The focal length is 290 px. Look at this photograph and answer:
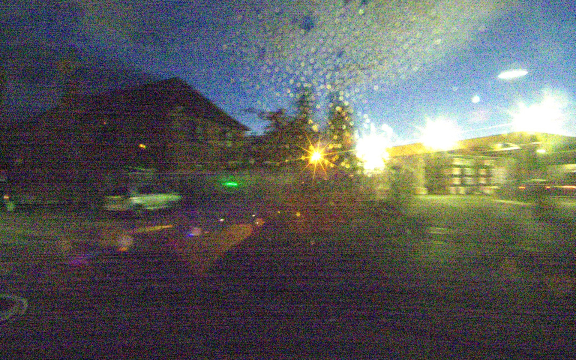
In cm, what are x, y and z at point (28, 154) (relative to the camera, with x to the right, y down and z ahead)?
(-2428, -280, 2755)

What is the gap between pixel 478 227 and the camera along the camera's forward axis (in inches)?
375

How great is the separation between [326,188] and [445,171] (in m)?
50.0

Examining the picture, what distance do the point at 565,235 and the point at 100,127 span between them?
27946 millimetres

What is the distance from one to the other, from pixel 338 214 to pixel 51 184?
1117 inches

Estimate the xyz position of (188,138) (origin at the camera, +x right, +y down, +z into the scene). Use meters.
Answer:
(-7.57, -3.45, 22.33)

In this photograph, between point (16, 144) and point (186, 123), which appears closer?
point (186, 123)

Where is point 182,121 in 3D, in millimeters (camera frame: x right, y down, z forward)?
(-7845, -4528, 21796)

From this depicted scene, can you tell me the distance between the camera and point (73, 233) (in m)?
10.3

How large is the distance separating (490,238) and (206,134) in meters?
21.1

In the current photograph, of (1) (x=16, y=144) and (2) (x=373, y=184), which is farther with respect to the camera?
(1) (x=16, y=144)

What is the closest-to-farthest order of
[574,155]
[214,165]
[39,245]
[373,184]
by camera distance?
[39,245] → [373,184] → [214,165] → [574,155]

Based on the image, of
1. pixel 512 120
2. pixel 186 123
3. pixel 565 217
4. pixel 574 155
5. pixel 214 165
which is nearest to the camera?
pixel 565 217

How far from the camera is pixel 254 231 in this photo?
9.73 meters

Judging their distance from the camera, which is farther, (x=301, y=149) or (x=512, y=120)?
(x=512, y=120)

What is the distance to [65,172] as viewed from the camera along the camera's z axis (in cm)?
2548

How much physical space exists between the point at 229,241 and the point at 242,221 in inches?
148

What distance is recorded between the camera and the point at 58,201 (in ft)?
85.8

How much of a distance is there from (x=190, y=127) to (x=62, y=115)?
40.3 feet

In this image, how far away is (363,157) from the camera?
6672 centimetres

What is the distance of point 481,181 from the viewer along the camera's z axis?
181ft

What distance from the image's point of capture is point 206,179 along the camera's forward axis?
57.2 ft

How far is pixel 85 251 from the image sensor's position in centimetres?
736
